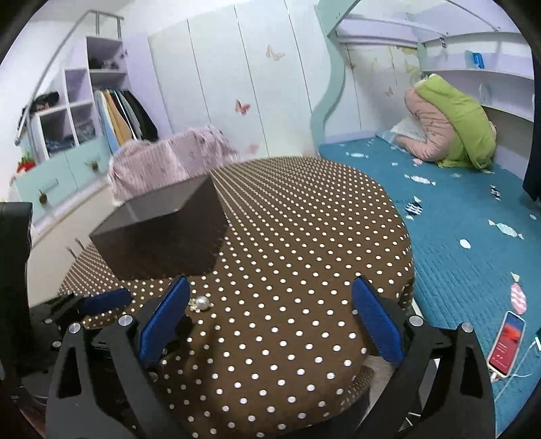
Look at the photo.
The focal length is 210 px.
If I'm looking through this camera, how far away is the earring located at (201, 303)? 14.4 cm
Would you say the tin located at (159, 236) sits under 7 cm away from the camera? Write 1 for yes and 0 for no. 0
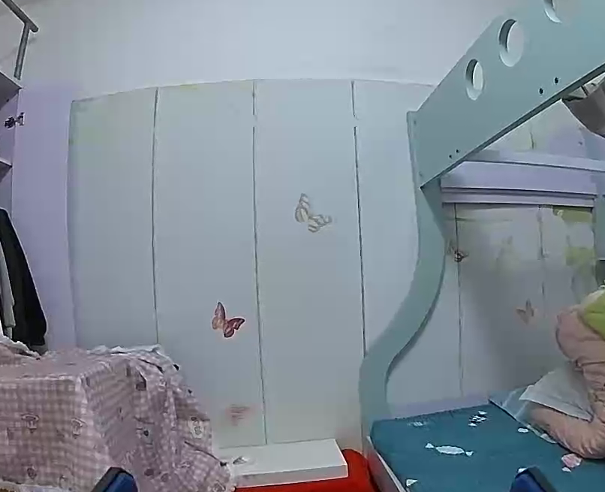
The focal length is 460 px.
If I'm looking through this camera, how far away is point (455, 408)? 170.9 cm
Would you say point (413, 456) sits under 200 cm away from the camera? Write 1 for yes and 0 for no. 1
